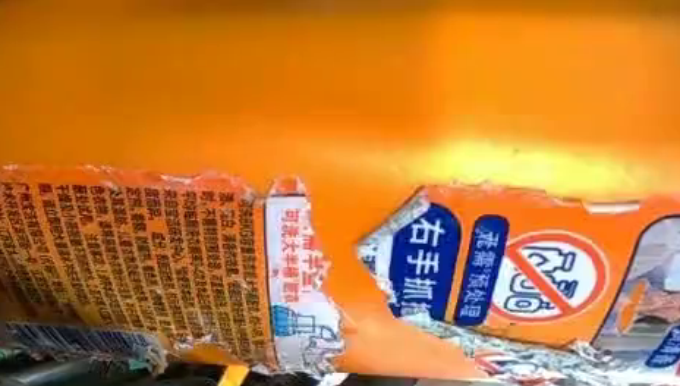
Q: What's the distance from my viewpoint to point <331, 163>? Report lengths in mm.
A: 97mm
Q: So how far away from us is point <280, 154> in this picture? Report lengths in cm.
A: 9.7cm
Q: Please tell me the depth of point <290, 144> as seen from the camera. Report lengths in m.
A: 0.097m
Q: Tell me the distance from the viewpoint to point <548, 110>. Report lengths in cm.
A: 9.7cm
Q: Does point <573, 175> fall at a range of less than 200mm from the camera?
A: Yes
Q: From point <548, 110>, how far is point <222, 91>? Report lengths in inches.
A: 1.9in
